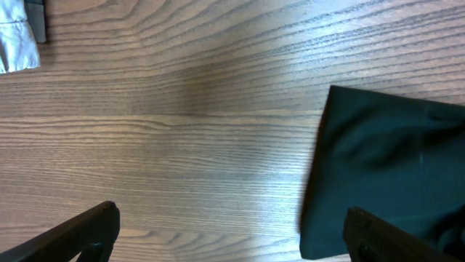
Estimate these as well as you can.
Operator: Could you work out how far sideways the hand must move to line up with the garment seen at (19,58)? In m, please. Return JSON. Use signs: + is left.
Robot: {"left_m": 0.187}
Operator: Please estimate the fingertips' distance from the black fabric seen at (388,168). In m, please. Return JSON.
Robot: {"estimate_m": 0.218}
Operator: Along the gripper's pointing direction, how far is the fingertip plane from the garment seen at (19,58)? In m, please. Return JSON.
Robot: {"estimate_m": 0.142}
